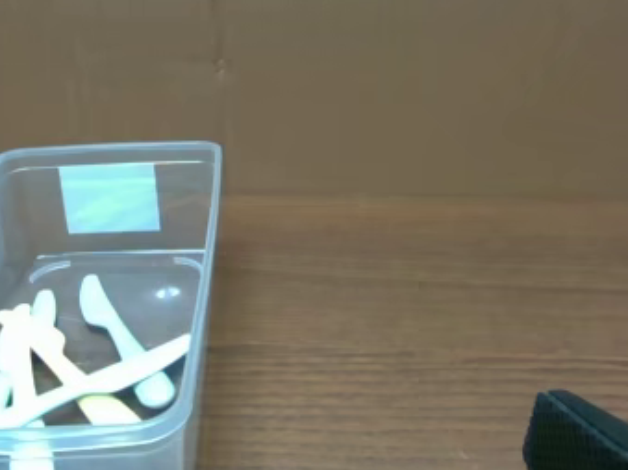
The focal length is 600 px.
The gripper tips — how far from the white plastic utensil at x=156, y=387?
0.286 metres
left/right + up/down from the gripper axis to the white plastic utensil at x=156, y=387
left: 0.049 metres, down: 0.185 metres
